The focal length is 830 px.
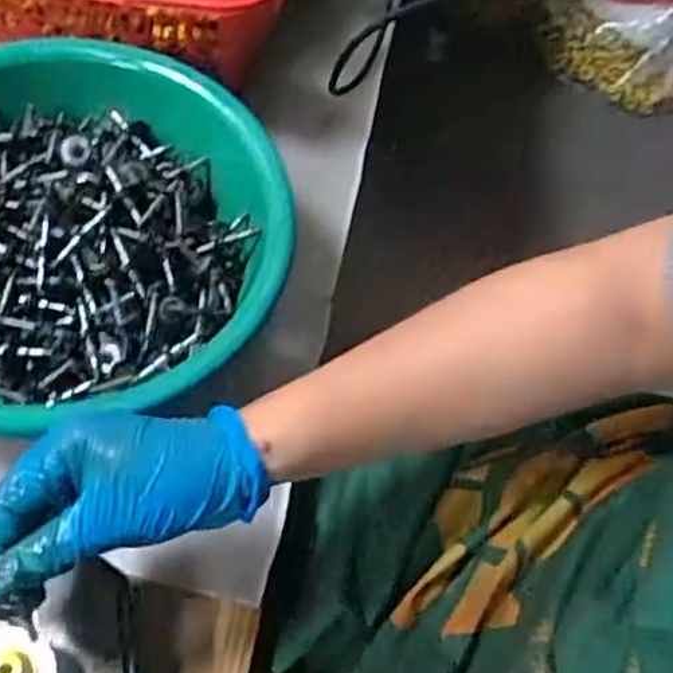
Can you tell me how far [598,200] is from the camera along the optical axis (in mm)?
1671

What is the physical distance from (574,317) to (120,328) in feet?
0.820

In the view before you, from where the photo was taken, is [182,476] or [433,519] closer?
[182,476]

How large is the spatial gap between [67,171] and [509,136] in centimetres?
118.4

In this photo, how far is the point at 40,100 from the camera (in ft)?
1.774

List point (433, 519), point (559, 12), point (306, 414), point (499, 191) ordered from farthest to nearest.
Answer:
point (499, 191)
point (559, 12)
point (433, 519)
point (306, 414)

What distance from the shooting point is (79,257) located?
1.609ft

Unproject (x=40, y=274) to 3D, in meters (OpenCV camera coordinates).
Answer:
(-0.177, -0.037, 0.486)

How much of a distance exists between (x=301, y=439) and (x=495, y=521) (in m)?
0.170

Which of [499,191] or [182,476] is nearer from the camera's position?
[182,476]

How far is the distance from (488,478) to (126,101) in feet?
1.092

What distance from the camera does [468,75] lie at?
1520 millimetres

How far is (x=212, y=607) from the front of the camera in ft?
1.498

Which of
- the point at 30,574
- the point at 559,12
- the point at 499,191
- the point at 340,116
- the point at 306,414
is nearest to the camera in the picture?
the point at 30,574

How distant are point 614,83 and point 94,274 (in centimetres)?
124.1

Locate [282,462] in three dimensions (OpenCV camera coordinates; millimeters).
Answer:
(-24, 56, 364)

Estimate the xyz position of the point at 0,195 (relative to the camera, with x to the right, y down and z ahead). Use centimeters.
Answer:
(-21.5, -9.0, 51.9)

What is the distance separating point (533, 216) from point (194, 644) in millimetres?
1374

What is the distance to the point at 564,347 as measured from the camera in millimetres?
402

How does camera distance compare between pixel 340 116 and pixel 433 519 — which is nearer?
pixel 433 519

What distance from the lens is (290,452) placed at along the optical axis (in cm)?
36.5

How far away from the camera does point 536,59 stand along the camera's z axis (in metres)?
1.495

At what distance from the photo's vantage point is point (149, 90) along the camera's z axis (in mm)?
541
